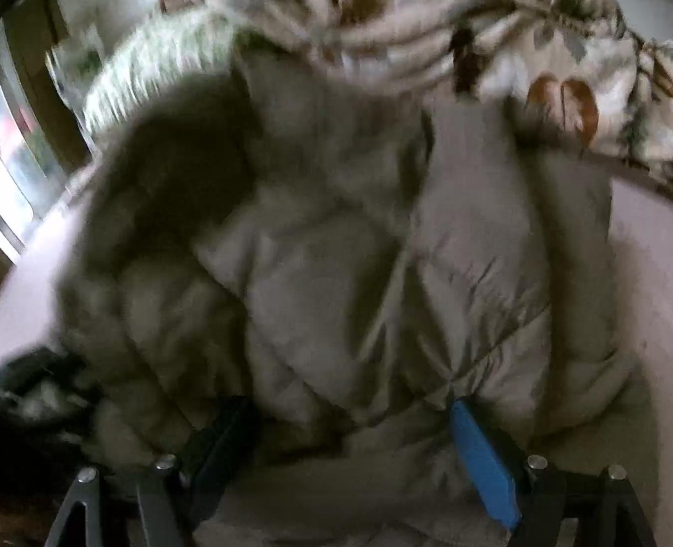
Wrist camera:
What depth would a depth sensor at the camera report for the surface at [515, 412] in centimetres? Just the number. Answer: 9.9
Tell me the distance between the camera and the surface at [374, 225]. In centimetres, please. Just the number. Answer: 13.1
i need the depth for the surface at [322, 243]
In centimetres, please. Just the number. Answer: 12.4
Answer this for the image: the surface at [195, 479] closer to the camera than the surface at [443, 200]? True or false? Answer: true
